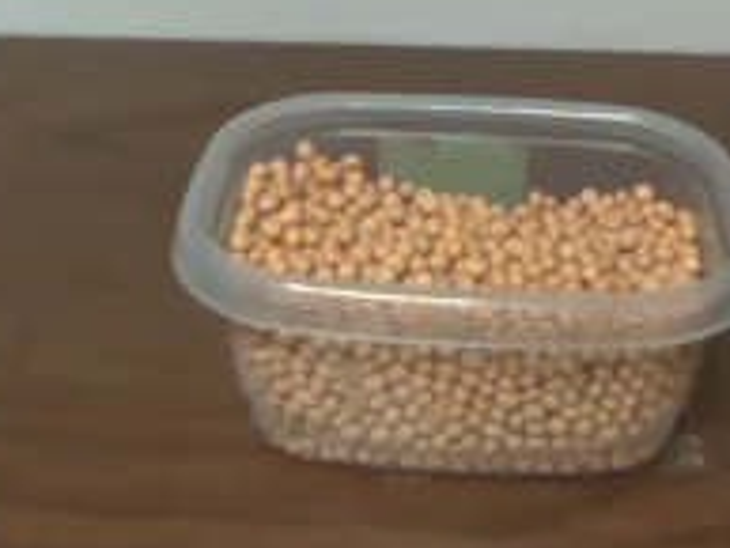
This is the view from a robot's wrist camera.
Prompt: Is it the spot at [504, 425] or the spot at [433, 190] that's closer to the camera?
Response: spot at [504, 425]

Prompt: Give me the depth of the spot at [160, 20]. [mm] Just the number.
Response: 614

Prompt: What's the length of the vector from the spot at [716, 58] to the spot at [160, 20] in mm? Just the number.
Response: 278

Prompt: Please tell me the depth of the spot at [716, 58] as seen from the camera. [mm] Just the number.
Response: 603

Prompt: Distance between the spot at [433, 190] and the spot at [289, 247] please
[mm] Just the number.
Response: 61

